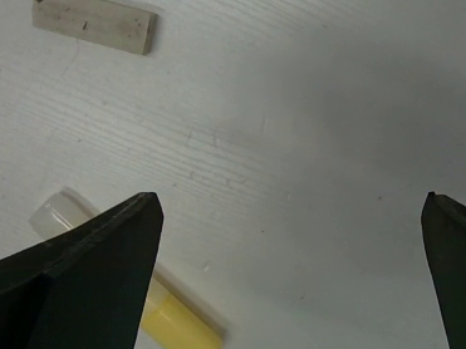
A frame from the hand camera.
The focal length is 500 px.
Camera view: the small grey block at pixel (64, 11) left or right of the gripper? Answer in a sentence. Relative to the end effector, the small grey block at pixel (64, 11) falls on the left.
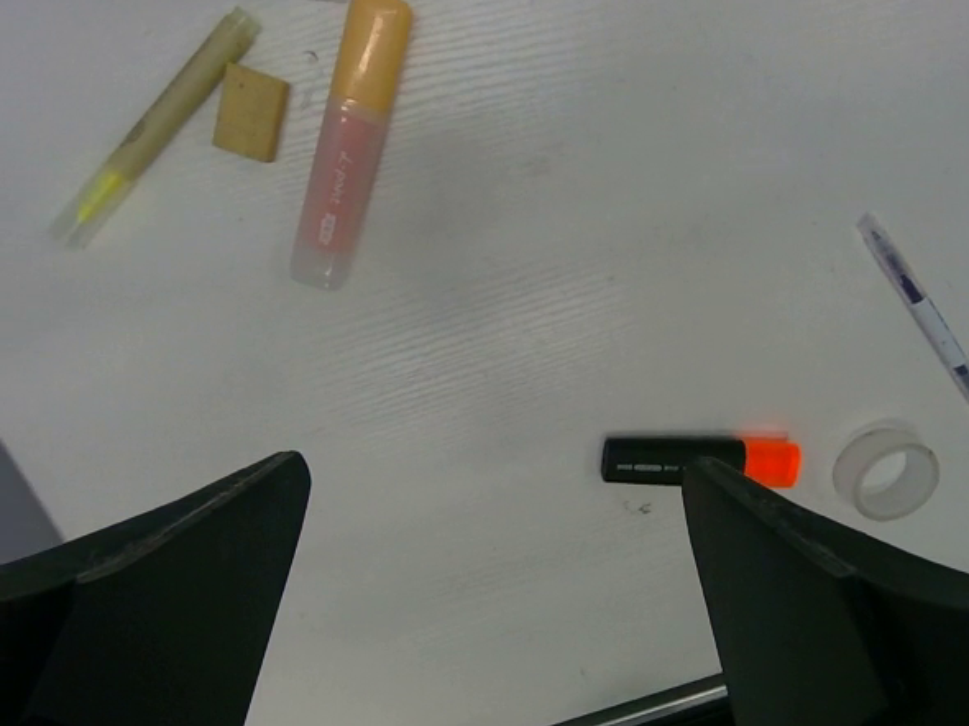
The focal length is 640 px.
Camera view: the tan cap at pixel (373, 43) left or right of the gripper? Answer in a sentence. Relative to the end effector, the tan cap at pixel (373, 43) falls on the left.
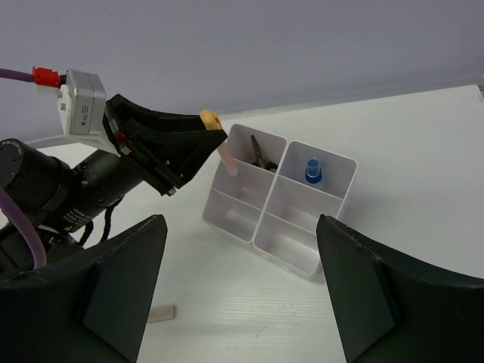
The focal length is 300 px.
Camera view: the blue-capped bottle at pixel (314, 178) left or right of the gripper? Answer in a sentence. Relative to the end effector, the blue-capped bottle at pixel (314, 178) falls on the right.
